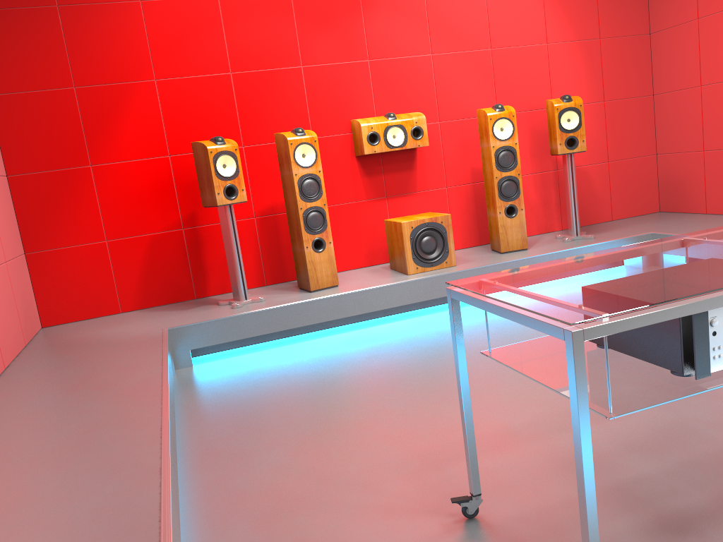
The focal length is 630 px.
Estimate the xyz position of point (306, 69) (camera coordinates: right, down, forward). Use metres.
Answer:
(-0.39, -1.43, 4.43)

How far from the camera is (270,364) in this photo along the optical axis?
3.49 m

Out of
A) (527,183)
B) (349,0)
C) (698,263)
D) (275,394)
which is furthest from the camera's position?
(527,183)

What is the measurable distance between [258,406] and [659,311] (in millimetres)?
2043

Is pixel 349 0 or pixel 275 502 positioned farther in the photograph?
pixel 349 0

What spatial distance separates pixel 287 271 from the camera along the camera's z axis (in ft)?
15.0

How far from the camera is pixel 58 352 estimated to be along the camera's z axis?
11.1 feet

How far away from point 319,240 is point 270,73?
1.27 meters

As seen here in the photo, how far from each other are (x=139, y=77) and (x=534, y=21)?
9.84ft

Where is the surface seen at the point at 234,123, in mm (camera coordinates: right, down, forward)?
(-876, -1017, 4328)

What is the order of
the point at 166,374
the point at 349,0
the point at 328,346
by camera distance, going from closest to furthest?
the point at 166,374 < the point at 328,346 < the point at 349,0

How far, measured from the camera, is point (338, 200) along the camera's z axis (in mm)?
4615

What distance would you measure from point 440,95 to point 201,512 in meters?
3.62

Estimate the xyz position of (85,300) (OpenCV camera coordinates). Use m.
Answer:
(-1.85, 0.20, 4.18)

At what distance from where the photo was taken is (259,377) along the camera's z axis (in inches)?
129

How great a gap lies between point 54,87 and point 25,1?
1.72ft

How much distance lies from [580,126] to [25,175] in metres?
3.77

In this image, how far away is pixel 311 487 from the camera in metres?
2.08

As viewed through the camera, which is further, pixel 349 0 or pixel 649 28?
pixel 649 28

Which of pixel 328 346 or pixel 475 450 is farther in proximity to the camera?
pixel 328 346

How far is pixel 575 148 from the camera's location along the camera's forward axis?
4.52 meters

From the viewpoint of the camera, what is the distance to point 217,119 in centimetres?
429

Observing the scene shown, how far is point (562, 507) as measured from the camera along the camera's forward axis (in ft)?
5.83
